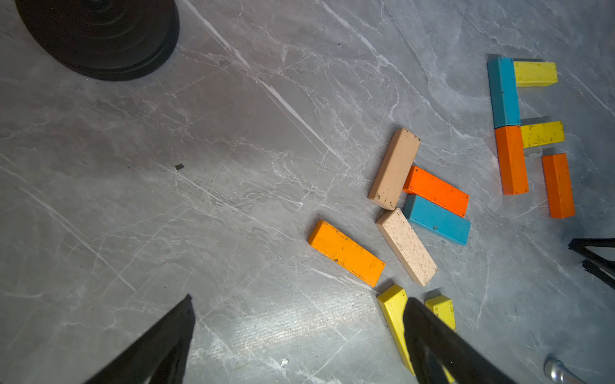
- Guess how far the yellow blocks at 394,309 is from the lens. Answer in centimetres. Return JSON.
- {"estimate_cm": 23.7}
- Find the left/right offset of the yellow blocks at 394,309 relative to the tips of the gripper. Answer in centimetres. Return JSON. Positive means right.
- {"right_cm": 10.3}
